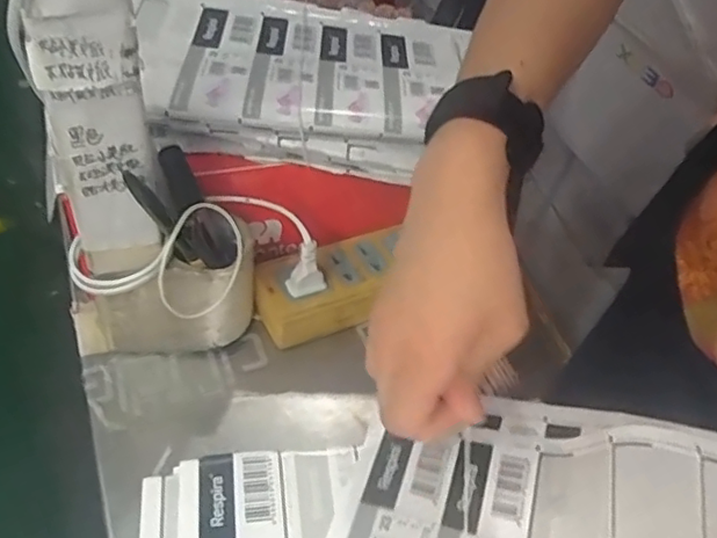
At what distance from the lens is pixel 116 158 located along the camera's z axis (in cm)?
32.4

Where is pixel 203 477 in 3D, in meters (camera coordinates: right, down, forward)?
(-0.083, 0.112, 0.360)

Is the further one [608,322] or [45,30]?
[608,322]

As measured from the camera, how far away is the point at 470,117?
0.332 m

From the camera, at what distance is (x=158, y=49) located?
0.437 metres

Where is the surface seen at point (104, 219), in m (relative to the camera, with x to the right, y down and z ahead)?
(-0.132, -0.026, 0.348)

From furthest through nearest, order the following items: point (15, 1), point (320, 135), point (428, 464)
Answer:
point (320, 135) → point (428, 464) → point (15, 1)

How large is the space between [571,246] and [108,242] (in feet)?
2.271

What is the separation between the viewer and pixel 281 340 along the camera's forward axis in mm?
429

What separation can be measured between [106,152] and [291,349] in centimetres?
18.3

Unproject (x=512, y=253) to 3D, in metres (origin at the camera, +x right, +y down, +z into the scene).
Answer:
(0.072, -0.007, 0.314)

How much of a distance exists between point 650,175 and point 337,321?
60.7 cm

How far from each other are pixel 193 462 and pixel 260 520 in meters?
0.050

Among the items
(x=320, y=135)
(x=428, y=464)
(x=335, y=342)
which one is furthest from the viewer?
(x=335, y=342)

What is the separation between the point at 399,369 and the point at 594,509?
12.4 cm

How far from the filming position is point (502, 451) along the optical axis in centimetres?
37.0

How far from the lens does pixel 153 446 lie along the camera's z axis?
0.387 metres

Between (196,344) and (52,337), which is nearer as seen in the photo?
(196,344)

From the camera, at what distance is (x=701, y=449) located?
1.090ft

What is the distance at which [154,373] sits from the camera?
419 mm

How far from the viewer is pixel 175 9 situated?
1.544 ft

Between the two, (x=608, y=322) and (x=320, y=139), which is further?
(x=608, y=322)

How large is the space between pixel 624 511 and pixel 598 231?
639mm
